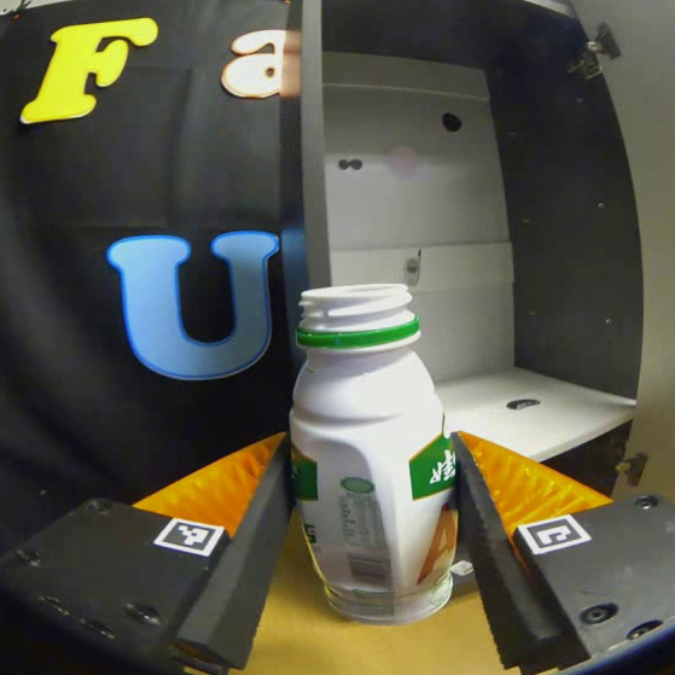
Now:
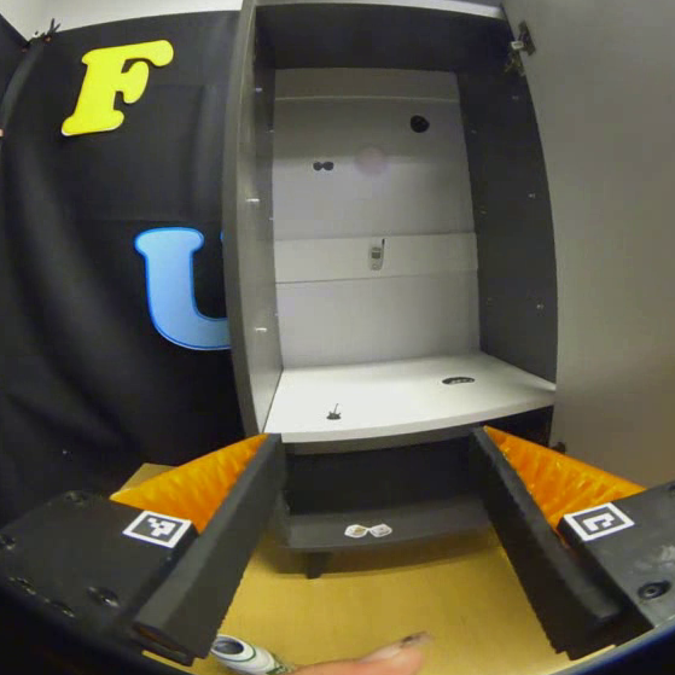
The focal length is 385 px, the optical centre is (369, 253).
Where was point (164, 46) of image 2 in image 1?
[148, 24]
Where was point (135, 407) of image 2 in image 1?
[118, 447]
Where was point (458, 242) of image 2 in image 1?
[494, 252]
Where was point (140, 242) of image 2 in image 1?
[114, 252]
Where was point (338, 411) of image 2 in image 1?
hidden
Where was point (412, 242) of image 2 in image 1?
[449, 253]
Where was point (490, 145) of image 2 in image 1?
[538, 149]
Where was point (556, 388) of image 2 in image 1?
[636, 403]
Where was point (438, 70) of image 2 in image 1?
[467, 65]
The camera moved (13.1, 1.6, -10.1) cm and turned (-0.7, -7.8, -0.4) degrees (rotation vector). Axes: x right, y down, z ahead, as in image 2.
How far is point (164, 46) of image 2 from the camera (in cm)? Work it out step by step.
Same point in image 1: (148, 24)
Lens distortion: too large to triangulate
Estimated depth ≈ 80.1 cm
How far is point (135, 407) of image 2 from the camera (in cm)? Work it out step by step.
Same point in image 1: (118, 447)
Lens distortion: too large to triangulate
Estimated depth ≈ 73.6 cm
